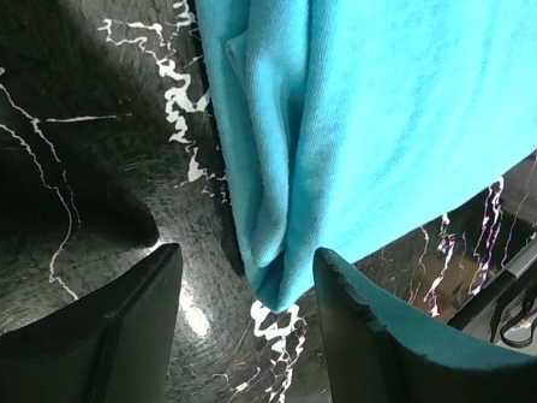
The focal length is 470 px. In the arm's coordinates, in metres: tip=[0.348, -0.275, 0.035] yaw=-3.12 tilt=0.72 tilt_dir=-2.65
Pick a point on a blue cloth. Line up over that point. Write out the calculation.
Blue cloth: pixel (397, 48)
Going straight down, the gripper lands at: (209, 225)
Offset right in the image ≈ 0.049 m
Offset up in the image ≈ 0.060 m
Image right, in the arm's axes = (cos(yaw), sin(yaw)) = (cos(-3.12), sin(-3.12)) = (-1.000, -0.022)
Image up, in the arm's axes = (-sin(yaw), cos(yaw)) = (0.022, -1.000)
Move = offset right × image right + offset up × image up = 0.049 × (-1.000, -0.022) + 0.060 × (0.022, -1.000) = (-0.048, -0.061) m
Target = tip + move = (0.348, -0.275) + (-0.048, -0.061) = (0.300, -0.336) m
Distance to move = √((-0.048)² + (-0.061)²) = 0.078 m
Lined up before the move (within 0.02 m)? 0.078 ≥ 0.02, so no
